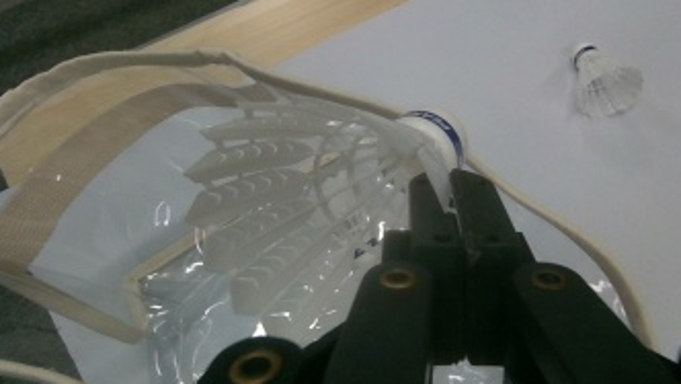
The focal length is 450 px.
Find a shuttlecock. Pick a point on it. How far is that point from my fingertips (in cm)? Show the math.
Where the fingertips would meet: at (442, 210), depth ≈ 11.4 cm
Shuttlecock: at (610, 83), depth ≈ 45.1 cm
Ahead = object depth - fingertip depth = 45.1 - 11.4 = 33.7 cm
Right of the fingertips ≈ 19.9 cm
Down from the fingertips ≈ -10.7 cm
Total distance = √(ahead² + right² + down²) = √(33.7² + 19.9² + (-10.7)²) = 40.6 cm
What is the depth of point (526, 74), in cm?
46.6
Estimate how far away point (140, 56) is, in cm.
21.4
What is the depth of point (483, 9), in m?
0.496
